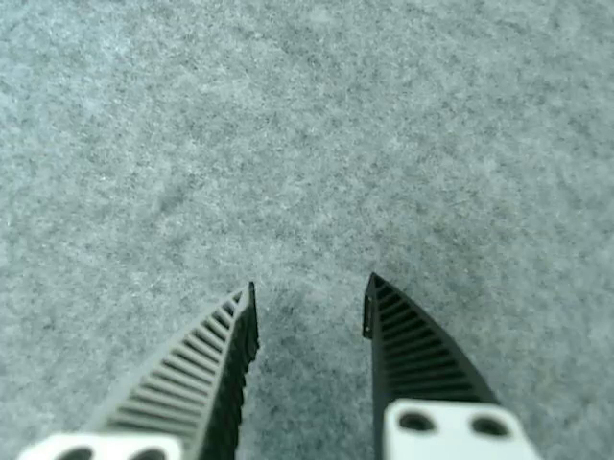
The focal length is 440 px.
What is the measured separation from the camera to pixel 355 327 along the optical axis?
175 millimetres

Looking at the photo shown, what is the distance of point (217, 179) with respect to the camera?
17.5 cm

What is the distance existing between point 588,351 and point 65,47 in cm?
24.9

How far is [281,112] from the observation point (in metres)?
0.180

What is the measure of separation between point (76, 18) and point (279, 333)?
14.9 centimetres

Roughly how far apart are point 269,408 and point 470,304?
0.092 m

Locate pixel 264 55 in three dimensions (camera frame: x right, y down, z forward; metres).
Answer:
(-0.014, -0.071, 0.181)

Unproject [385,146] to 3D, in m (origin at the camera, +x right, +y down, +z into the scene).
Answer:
(0.037, -0.033, 0.184)

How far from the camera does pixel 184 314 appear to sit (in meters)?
0.168

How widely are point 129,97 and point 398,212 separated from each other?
0.118m

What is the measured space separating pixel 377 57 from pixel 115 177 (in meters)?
0.119

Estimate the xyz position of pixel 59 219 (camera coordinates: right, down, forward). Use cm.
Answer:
(-9.1, -0.2, 16.7)

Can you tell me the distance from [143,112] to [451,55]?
133 mm

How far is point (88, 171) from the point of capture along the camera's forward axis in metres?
0.170

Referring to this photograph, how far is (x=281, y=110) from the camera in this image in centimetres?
18.0

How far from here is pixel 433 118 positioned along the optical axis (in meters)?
0.188

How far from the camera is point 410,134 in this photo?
0.609ft

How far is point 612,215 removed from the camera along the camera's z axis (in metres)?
0.196
